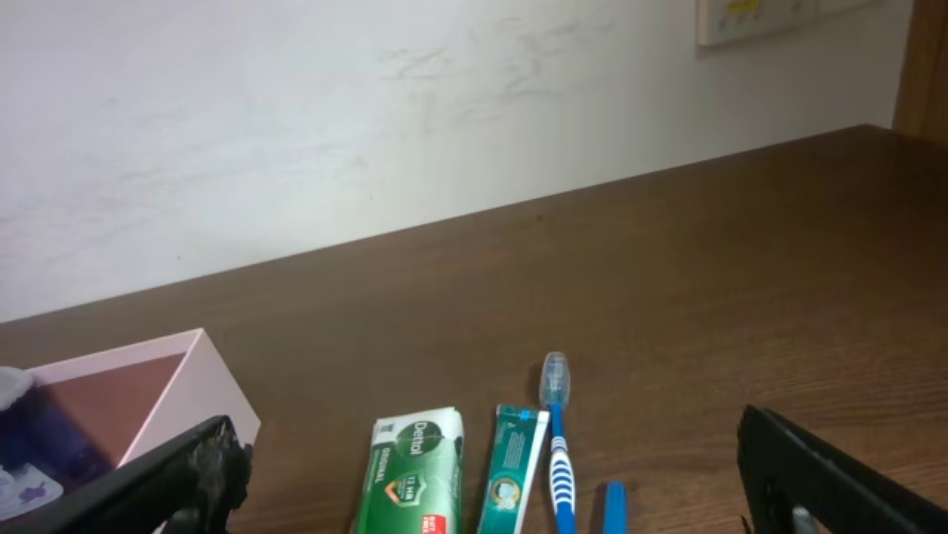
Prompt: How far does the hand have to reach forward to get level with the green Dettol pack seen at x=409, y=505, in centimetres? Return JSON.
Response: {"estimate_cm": 9.8}

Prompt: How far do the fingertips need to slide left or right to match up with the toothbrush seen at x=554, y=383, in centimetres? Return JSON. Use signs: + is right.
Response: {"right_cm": 5.4}

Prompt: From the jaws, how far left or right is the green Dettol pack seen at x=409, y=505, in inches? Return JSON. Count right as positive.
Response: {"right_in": -1.2}

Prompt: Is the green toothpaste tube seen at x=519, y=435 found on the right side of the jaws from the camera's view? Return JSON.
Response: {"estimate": true}

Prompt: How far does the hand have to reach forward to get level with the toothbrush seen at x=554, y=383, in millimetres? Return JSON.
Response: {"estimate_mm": 179}

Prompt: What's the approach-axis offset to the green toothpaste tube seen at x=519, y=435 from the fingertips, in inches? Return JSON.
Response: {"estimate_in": 5.9}

